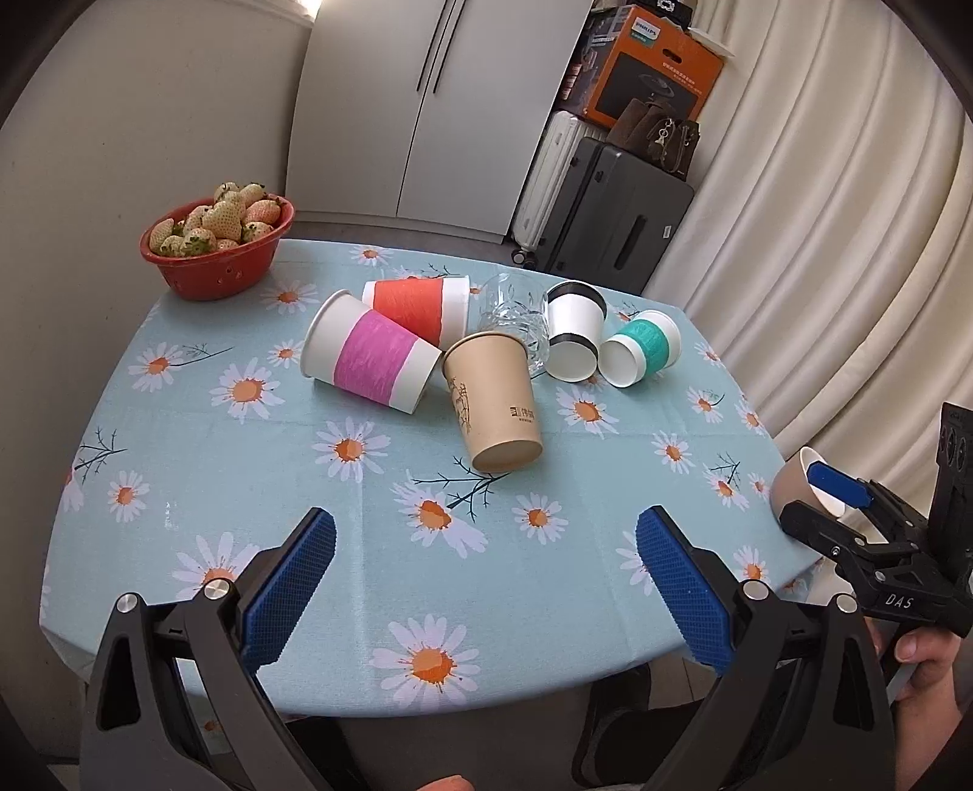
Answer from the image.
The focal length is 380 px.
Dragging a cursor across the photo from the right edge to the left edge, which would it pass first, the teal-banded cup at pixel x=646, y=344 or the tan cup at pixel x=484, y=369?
the teal-banded cup
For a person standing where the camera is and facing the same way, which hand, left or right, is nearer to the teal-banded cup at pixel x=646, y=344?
right
